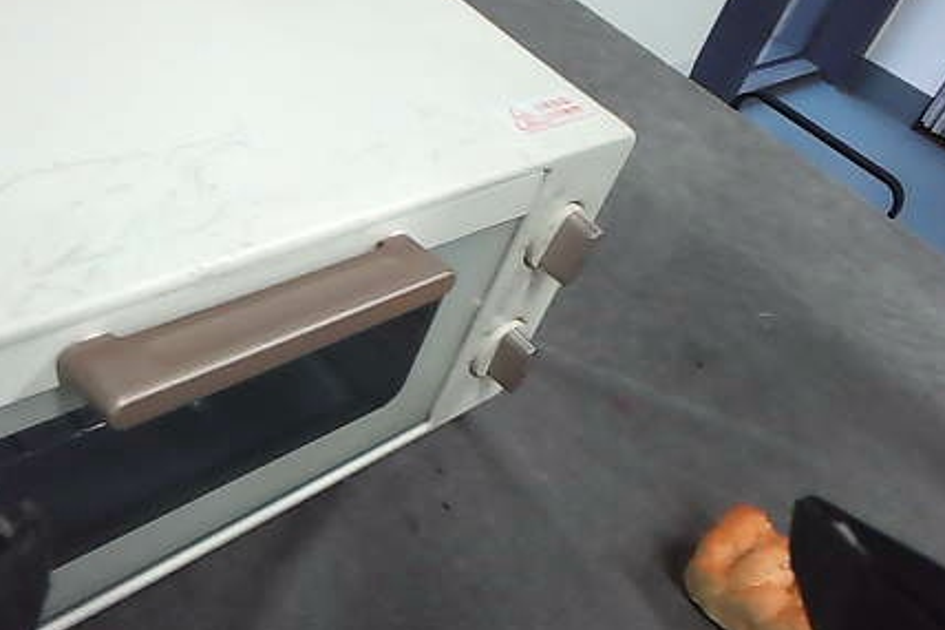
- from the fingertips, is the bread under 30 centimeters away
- No
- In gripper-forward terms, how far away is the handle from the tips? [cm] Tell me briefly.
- Estimated 17.3 centimeters.
